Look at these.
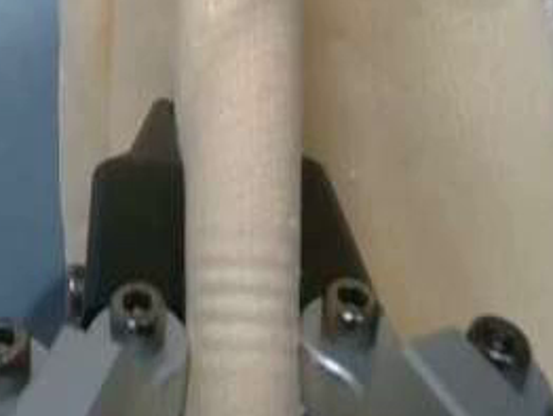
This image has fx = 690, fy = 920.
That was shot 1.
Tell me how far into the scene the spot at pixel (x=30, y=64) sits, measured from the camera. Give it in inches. 23.2
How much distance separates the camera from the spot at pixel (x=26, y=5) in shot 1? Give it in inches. 22.3
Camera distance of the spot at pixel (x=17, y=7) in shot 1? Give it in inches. 22.3
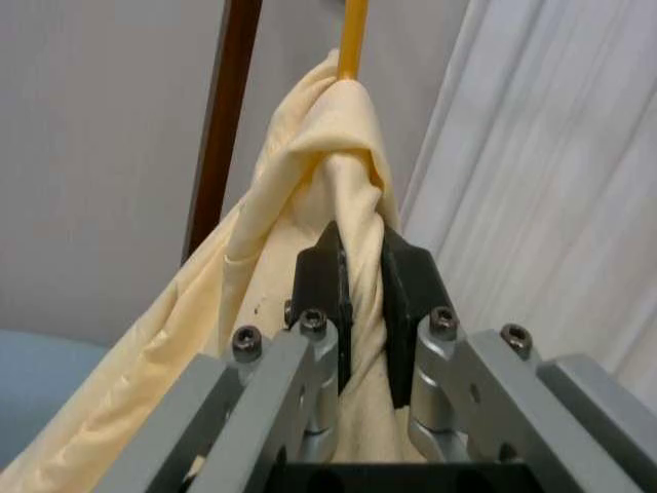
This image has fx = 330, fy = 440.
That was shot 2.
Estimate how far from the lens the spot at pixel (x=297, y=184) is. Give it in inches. 5.7
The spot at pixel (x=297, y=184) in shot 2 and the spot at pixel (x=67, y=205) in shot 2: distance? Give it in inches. 21.3
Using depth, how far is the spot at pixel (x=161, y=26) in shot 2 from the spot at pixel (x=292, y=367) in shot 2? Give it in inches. 20.7
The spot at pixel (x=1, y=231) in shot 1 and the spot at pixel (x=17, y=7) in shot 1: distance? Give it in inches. 8.0
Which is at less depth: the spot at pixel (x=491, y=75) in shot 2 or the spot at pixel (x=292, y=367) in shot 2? spot at pixel (x=292, y=367) in shot 2
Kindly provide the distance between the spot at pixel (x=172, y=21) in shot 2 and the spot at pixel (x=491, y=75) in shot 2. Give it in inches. 20.8
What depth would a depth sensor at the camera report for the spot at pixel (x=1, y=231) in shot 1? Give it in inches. 26.9
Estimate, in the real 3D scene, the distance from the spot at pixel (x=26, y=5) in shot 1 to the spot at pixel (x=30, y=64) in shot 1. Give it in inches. 1.7
